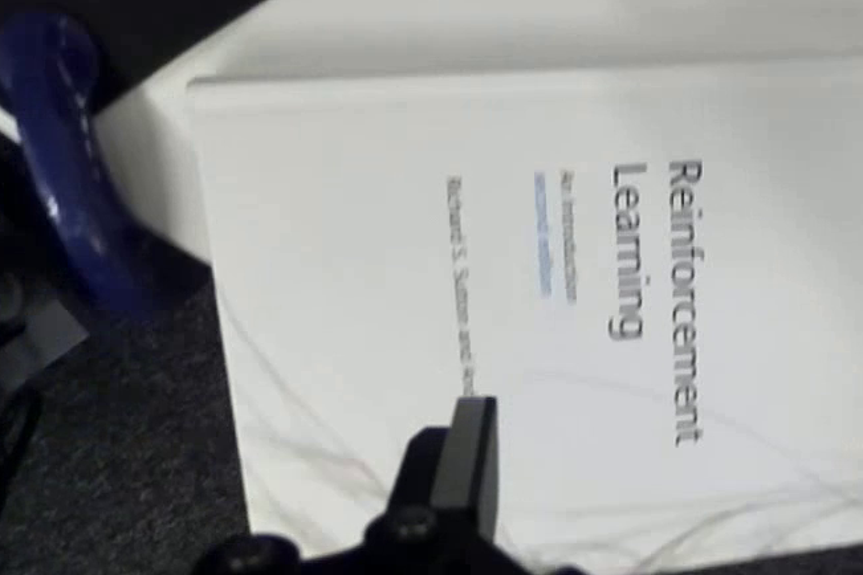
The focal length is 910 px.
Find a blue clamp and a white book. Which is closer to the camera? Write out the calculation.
Blue clamp: pixel (68, 160), depth ≈ 27.3 cm
White book: pixel (565, 268), depth ≈ 30.4 cm
Compare the depths: 27.3 < 30.4
Closer: blue clamp
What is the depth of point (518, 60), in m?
0.323
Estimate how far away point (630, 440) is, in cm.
32.2
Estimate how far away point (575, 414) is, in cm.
31.5
